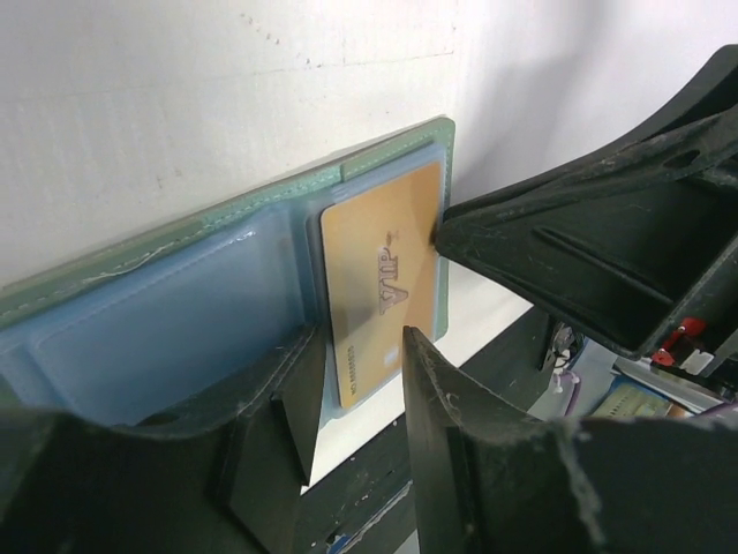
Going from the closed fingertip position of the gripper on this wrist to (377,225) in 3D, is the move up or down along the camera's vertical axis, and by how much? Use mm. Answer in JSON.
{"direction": "up", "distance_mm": 35}

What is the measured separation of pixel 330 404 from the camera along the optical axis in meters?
0.175

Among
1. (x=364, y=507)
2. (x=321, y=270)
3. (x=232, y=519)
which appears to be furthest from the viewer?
(x=364, y=507)

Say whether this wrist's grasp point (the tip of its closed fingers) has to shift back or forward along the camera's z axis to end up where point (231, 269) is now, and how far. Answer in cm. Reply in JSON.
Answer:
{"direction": "back", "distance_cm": 2.9}

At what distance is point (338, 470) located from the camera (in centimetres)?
21.4

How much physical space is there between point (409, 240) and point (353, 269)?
27mm

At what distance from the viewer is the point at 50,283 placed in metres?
0.091

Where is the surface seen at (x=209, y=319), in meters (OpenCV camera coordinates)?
(-0.044, 0.010, 0.121)

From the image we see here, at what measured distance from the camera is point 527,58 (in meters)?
0.186

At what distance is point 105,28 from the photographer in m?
0.082

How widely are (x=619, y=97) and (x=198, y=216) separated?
27.5cm

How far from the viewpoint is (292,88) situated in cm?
11.4

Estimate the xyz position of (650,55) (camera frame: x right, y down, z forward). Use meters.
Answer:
(0.178, -0.145, 0.286)

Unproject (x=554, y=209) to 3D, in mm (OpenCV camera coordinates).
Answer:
(61, -24, 152)

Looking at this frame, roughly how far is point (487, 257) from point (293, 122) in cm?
8.5

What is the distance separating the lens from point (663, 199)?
141 millimetres

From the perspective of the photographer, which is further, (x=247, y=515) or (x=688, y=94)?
(x=688, y=94)

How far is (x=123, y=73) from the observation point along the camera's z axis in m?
0.087

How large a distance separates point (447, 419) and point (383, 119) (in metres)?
0.101

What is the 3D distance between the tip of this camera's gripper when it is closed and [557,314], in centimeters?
7.2

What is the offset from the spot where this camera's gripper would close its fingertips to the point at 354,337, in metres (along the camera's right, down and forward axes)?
(-0.002, 0.004, 0.015)

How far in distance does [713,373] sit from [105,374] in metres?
0.187

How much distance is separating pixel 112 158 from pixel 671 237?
159 millimetres

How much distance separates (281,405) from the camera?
0.086 meters

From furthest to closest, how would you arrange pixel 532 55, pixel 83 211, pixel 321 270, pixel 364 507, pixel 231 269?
pixel 364 507 > pixel 532 55 > pixel 321 270 > pixel 231 269 > pixel 83 211

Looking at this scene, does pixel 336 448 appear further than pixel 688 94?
Yes

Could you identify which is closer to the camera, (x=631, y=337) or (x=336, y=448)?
(x=631, y=337)
